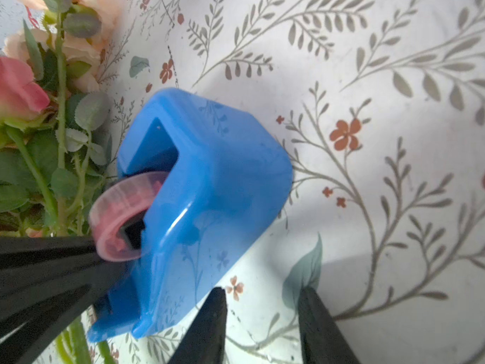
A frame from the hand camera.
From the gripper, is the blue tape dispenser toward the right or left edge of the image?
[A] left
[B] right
[A] left
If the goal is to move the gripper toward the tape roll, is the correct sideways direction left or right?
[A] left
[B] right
[A] left
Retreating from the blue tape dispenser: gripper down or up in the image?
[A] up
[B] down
[B] down
